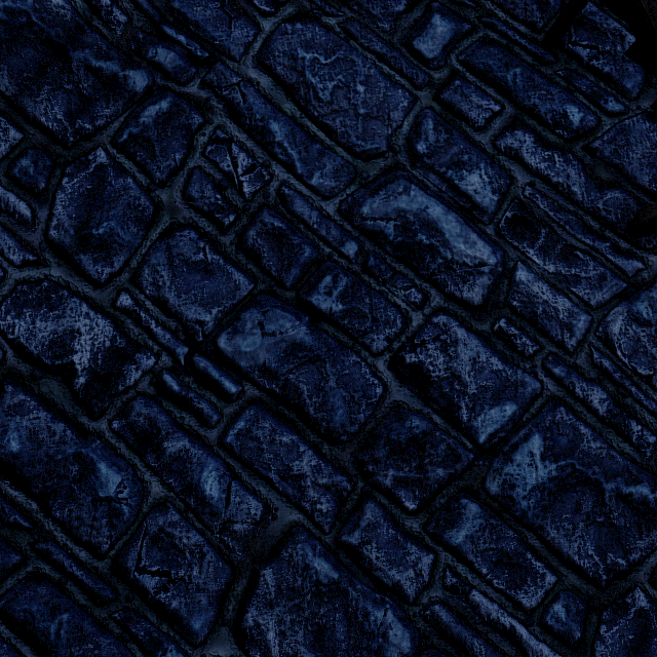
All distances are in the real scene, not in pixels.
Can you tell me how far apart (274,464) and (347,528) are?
629mm

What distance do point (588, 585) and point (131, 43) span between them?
4877 millimetres

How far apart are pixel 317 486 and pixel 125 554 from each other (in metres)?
1.33

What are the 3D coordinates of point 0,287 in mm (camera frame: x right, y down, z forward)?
(-2291, -283, 2295)

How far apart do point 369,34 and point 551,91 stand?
1.39 meters

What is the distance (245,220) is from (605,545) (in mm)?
3222

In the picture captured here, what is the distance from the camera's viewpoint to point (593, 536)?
6.99 feet

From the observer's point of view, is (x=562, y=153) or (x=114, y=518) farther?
(x=562, y=153)

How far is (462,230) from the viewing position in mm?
2299

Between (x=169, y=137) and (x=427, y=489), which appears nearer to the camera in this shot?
(x=427, y=489)

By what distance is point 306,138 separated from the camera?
7.75ft

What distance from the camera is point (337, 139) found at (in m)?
2.36

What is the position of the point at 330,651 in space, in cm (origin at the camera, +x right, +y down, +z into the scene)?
(1, 205, 209)

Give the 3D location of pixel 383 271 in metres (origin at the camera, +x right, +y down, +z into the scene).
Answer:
(0.38, -0.40, 2.28)

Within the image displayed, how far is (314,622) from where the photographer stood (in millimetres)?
2105

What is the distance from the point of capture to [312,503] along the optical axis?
2162mm

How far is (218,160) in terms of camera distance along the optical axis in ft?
7.72

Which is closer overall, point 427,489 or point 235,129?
point 427,489

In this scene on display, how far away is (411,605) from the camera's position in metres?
2.11

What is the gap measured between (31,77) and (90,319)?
5.68 feet

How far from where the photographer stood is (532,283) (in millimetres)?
2266
